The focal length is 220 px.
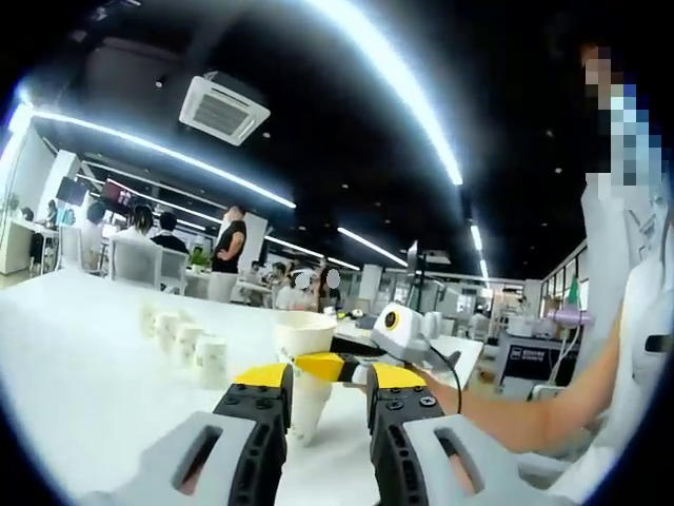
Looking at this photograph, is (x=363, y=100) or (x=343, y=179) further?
(x=343, y=179)

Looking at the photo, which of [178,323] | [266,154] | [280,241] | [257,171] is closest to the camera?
[178,323]

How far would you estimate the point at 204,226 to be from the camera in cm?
538.7

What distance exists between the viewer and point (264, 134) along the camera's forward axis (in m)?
2.413

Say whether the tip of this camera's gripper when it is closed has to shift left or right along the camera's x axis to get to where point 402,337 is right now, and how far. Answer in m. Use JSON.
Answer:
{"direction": "right", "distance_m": 0.091}

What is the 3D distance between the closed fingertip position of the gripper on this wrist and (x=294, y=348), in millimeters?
107

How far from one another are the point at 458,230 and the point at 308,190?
294.4 centimetres

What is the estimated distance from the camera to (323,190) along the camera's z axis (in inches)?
142.85

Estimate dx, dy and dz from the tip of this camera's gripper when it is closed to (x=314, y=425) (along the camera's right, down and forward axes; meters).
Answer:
(-0.020, 0.137, 0.085)

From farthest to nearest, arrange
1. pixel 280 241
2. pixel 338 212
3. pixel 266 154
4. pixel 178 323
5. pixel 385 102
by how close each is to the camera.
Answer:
pixel 280 241 → pixel 338 212 → pixel 266 154 → pixel 385 102 → pixel 178 323

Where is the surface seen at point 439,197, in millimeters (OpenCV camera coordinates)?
(1623, -1019, 3046)

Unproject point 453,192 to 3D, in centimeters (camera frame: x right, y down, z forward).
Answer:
(174.6, -104.7, 280.7)

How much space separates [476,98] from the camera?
123.8 centimetres

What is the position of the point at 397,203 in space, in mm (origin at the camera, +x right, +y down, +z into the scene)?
(1072, -1012, 3567)

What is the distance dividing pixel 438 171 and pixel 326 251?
355.9 cm

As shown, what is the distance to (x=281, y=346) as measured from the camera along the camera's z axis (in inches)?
8.58

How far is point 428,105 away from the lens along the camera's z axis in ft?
4.864

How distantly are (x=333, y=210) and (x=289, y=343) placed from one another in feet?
13.852

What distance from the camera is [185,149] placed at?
2.737 m

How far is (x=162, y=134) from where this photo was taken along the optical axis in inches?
89.75

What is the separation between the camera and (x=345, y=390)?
419 millimetres

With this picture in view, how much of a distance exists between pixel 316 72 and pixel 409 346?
2.204 m

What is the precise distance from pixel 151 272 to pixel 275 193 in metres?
3.257

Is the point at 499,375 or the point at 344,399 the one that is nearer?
the point at 344,399

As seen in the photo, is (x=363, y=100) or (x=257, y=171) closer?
(x=363, y=100)

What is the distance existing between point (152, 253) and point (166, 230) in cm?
104.2

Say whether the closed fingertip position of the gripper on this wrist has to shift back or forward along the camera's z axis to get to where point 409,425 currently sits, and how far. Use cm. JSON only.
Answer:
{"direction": "back", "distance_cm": 6.6}
